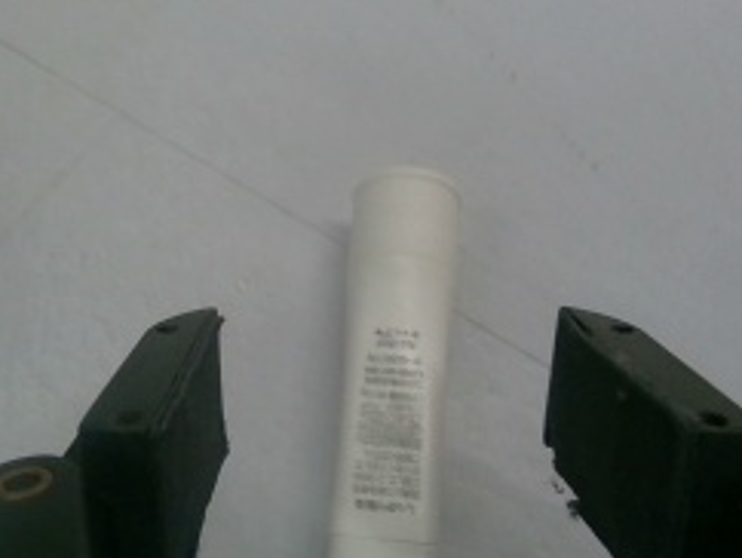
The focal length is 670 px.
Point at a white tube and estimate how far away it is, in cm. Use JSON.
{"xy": [390, 393], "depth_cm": 12.7}
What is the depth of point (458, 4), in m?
0.195
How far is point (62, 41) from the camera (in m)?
0.193
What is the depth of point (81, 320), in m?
0.159
